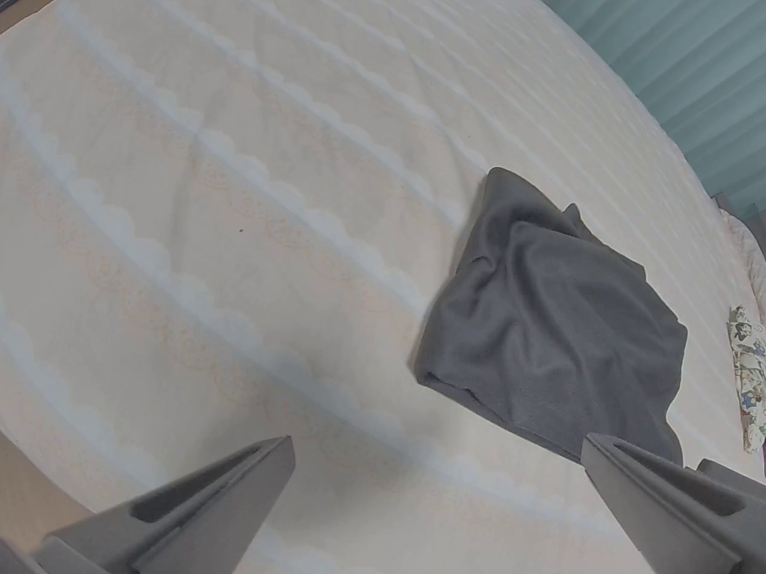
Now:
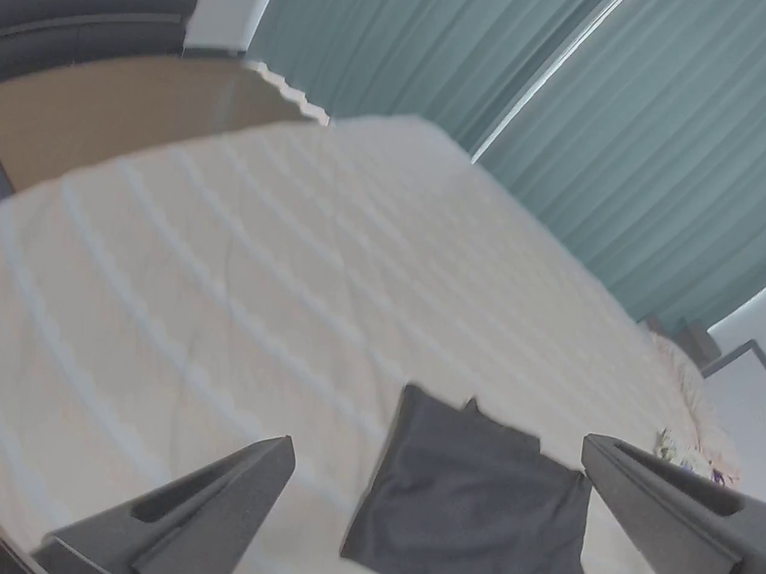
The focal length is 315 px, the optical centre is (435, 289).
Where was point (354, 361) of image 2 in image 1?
[427, 141]
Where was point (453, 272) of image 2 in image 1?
[530, 82]
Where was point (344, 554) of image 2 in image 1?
[423, 378]
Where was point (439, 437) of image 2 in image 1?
[542, 232]
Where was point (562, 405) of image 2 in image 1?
[652, 247]
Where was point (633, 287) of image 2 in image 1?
[707, 159]
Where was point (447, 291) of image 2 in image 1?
[526, 97]
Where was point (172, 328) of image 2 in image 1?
[187, 96]
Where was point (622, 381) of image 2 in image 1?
[701, 245]
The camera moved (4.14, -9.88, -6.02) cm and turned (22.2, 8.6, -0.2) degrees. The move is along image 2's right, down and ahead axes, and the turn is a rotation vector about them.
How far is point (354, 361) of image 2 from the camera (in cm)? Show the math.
Same point in image 1: (427, 141)
Lens distortion: too large to triangulate
Depth by eye ~ 33.1 cm
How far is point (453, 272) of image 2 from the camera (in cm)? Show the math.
Same point in image 1: (530, 82)
Lens distortion: too large to triangulate
Depth by eye ~ 58.0 cm
